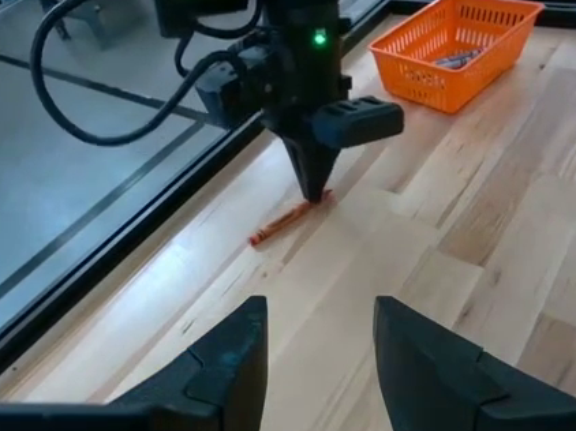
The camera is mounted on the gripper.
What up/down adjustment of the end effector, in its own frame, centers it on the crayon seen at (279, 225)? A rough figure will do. down: 7 cm
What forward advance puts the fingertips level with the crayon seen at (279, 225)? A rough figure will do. 28 cm
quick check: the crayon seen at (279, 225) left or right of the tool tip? left
